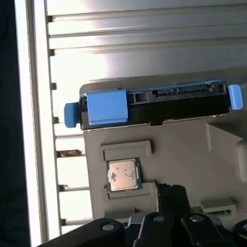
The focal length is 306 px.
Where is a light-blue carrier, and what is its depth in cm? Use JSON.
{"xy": [107, 107], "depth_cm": 19.8}
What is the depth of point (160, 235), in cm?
9.7
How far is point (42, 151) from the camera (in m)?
0.36
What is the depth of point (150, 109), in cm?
20.3
